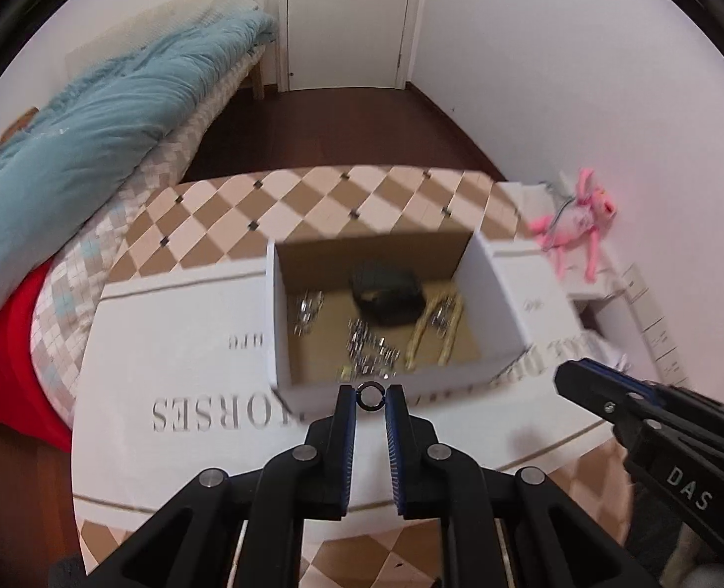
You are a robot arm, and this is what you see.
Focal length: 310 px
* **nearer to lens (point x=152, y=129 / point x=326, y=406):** point x=326, y=406
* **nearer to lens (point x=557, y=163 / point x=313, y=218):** point x=313, y=218
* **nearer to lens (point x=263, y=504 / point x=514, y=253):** point x=263, y=504
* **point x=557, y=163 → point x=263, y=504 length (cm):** 112.9
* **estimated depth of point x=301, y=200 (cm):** 36.7
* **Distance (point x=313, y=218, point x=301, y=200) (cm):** 4.0
